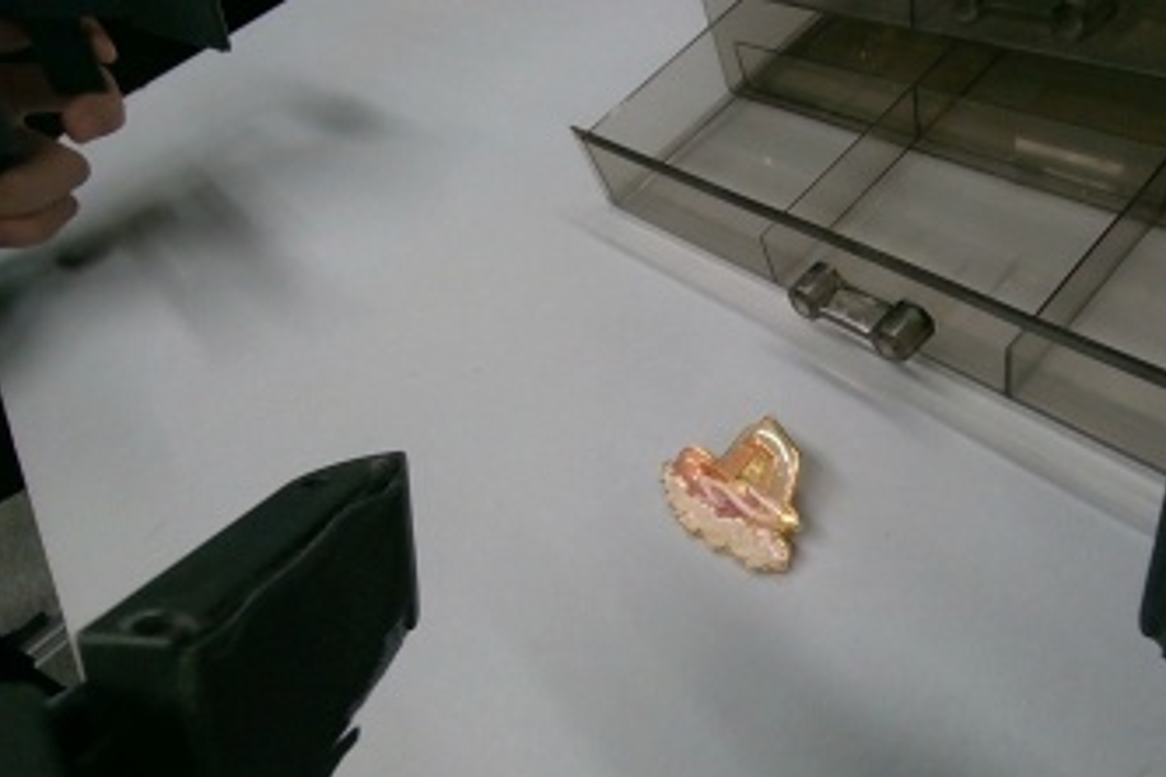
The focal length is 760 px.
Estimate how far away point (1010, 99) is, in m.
0.194
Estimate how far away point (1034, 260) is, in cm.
19.0
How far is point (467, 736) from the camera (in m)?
0.162
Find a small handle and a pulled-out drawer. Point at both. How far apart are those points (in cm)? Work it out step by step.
Small handle: at (859, 313), depth ≈ 17.6 cm
Pulled-out drawer: at (1080, 264), depth ≈ 18.0 cm
Offset in the image plane ≈ 5.5 cm
Depth offset = 18.0 - 17.6 = 0.4 cm
Straight-line distance = √(offset in the image plane² + depth offset²) = √(5.5² + 0.4²) = 5.5 cm
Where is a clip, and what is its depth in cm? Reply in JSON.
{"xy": [740, 491], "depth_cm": 16.9}
